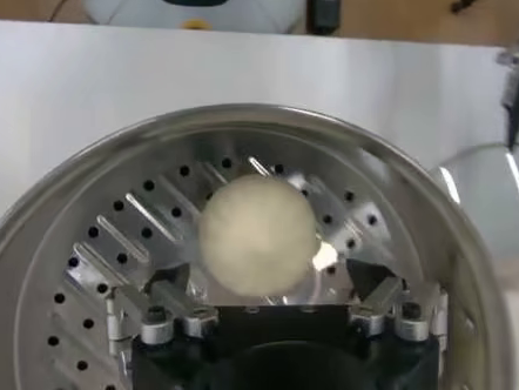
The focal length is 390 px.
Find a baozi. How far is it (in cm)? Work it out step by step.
Pixel: (258, 236)
Edges: (223, 185), (294, 289)
Size in the image = √((294 - 223)² + (289 - 185)²) = 126 px
Physical size ≈ 7.5 cm
Distance = focal length × physical size / size in the image = 390 × 7.5 / 126 = 23.2 cm
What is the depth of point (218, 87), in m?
0.40
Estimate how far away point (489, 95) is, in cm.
45.4
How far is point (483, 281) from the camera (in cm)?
21.0
